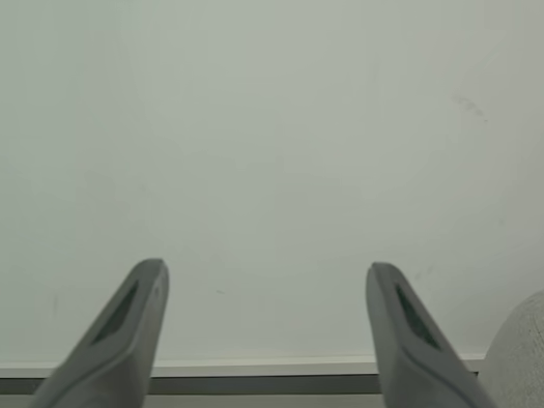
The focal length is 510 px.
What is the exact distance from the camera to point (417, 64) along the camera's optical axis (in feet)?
1.899

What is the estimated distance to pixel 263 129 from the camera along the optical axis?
0.637 metres

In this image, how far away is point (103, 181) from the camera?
2.306ft

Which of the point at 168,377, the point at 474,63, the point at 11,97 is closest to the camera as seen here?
the point at 474,63

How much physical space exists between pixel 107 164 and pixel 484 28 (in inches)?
19.26

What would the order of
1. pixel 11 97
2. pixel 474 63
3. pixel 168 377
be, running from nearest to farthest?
pixel 474 63, pixel 11 97, pixel 168 377

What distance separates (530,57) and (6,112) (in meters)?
0.648

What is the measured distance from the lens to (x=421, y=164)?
620mm

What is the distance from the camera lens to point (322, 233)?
0.678 m

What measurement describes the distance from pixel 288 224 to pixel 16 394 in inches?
24.37

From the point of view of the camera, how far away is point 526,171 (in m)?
0.602

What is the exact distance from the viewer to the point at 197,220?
2.303ft

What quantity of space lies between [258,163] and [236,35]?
0.153 metres

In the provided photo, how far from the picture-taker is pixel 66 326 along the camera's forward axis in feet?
2.690

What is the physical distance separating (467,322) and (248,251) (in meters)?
0.323

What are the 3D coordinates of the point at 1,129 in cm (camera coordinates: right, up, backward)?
(-37.0, 10.1, -69.8)

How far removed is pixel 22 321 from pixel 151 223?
320 mm

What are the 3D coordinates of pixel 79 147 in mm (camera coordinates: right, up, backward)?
(-261, 76, -690)

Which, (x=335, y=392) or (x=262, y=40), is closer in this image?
(x=262, y=40)

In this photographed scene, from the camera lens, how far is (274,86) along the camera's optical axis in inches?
24.19

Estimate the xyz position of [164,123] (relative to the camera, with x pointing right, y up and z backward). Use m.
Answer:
(-0.139, 0.102, -0.656)

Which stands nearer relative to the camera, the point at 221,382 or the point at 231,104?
the point at 231,104

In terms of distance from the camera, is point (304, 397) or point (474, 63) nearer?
point (474, 63)
